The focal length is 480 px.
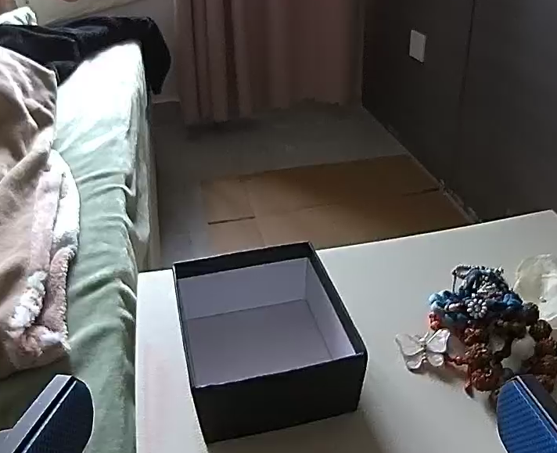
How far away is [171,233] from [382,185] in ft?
2.027

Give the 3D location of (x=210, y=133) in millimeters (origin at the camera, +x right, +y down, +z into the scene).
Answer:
(-250, -339, 1724)

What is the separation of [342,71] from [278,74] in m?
0.235

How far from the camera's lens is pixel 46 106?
2.157ft

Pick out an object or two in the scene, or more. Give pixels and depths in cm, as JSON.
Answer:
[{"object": "open black box", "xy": [270, 346], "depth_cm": 34.7}]

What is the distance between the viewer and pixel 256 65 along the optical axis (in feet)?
5.390

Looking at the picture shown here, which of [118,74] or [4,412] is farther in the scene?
[118,74]

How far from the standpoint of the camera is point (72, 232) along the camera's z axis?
45.9cm

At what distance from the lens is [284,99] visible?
1739 mm

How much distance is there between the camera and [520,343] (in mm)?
309

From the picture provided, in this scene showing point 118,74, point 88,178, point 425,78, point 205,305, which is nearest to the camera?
point 205,305

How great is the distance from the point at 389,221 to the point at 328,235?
173 mm

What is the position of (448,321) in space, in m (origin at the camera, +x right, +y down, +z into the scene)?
(0.128, 0.072, 0.343)

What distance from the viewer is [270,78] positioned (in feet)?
5.537

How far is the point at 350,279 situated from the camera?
16.06 inches

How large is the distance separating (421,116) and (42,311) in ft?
4.288

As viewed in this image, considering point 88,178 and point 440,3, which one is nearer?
point 88,178

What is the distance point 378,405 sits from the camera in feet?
0.995
